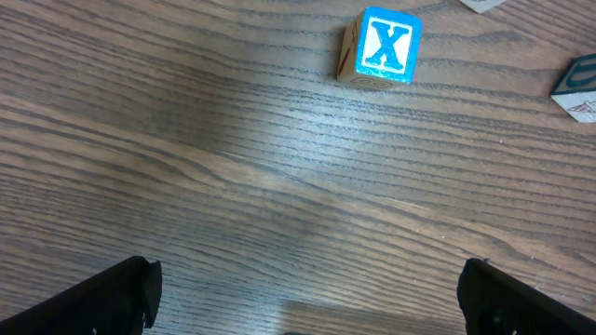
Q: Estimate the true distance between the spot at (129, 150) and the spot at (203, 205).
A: The straight-line distance between the spot at (129, 150) and the spot at (203, 205) is 4.7 centimeters.
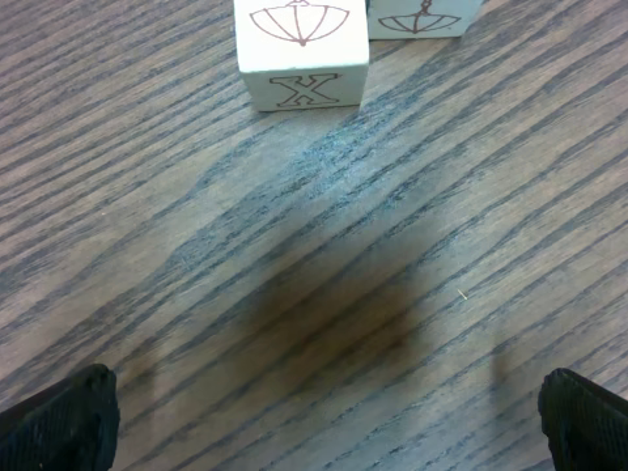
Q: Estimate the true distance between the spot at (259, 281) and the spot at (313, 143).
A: The straight-line distance between the spot at (259, 281) and the spot at (313, 143) is 4.3 centimeters.
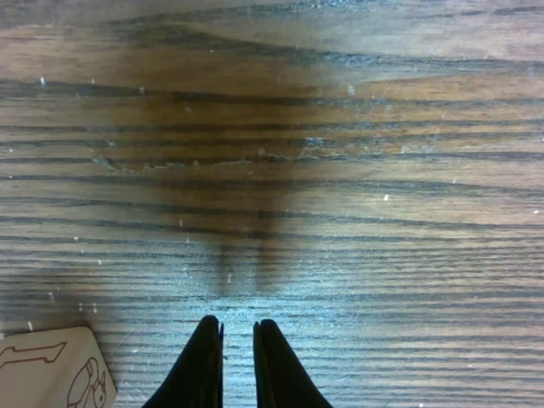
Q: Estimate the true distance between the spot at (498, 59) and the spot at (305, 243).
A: The straight-line distance between the spot at (498, 59) and the spot at (305, 243) is 6.5 centimeters.
